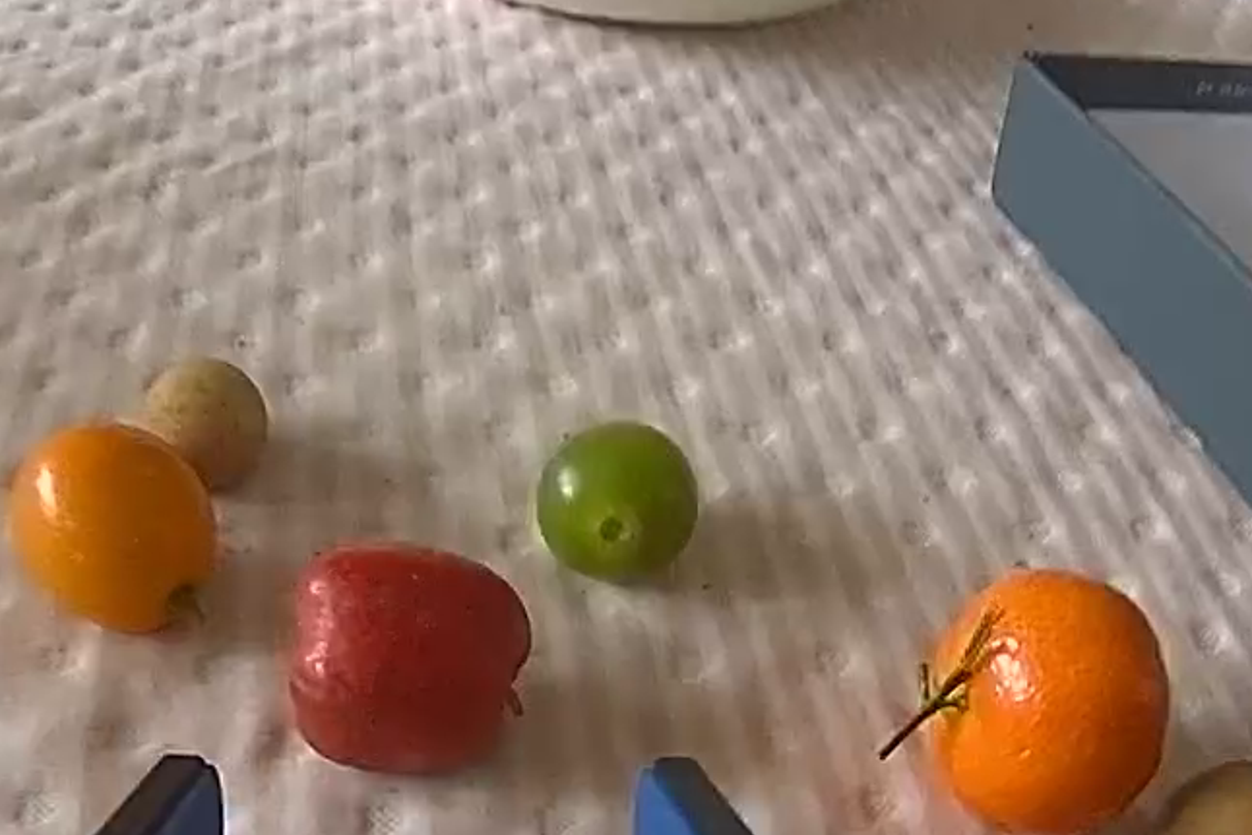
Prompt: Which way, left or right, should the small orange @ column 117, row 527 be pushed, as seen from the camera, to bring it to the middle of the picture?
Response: Right.

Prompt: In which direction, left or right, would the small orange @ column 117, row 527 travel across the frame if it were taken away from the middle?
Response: Left.

